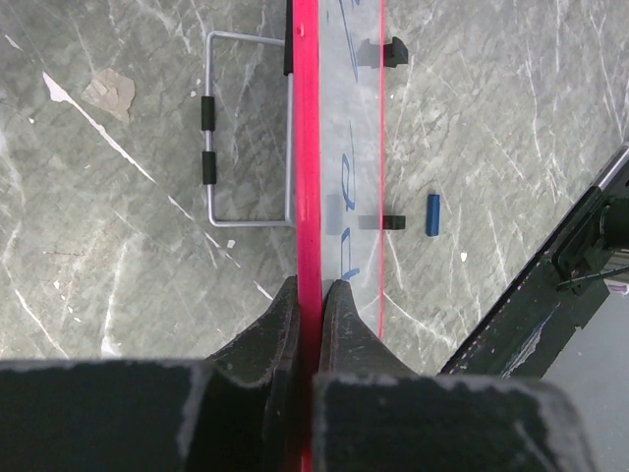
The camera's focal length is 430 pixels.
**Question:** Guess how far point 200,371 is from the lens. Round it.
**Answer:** Maybe 3 cm.

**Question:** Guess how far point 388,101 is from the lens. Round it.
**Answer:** Maybe 40 cm.

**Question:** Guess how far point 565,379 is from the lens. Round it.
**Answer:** Maybe 51 cm.

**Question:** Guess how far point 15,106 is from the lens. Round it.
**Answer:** Maybe 30 cm.

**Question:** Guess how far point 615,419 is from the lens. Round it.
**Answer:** Maybe 56 cm.

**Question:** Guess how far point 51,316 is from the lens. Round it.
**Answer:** Maybe 32 cm.

